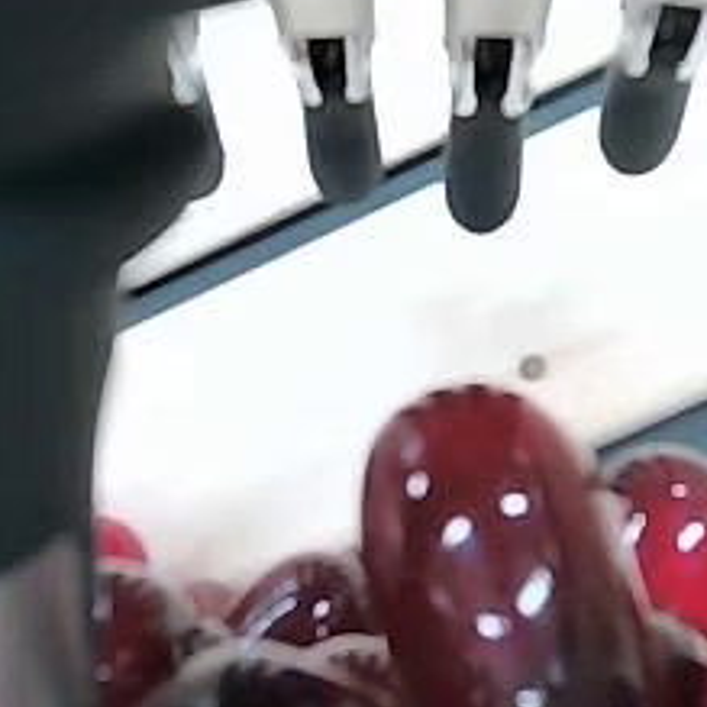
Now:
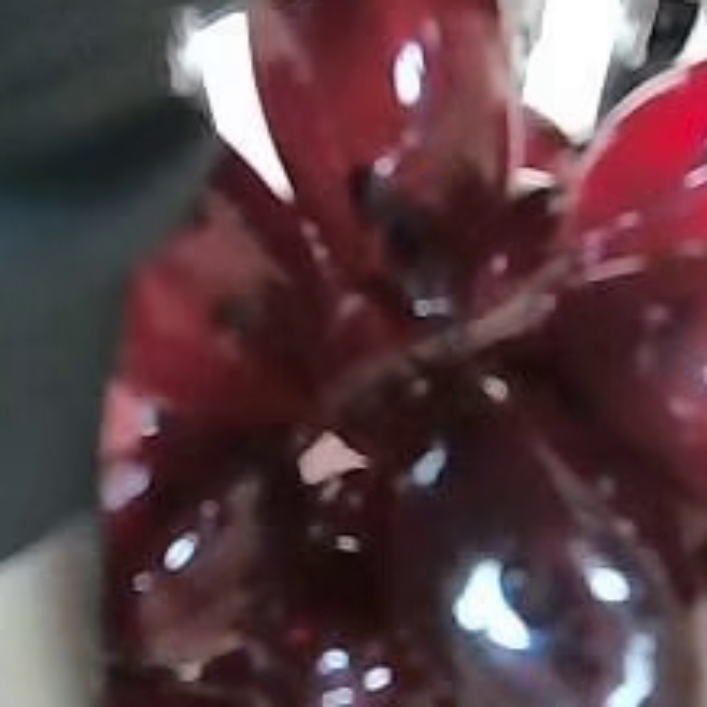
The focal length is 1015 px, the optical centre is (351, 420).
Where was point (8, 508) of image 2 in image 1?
on the gripper
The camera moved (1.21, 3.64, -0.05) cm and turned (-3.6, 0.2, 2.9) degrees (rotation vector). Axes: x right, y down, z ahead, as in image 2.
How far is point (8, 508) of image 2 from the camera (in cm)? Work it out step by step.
Same point in image 1: it moves with the camera, so can't triangulate
Estimated depth ≈ 5.8 cm
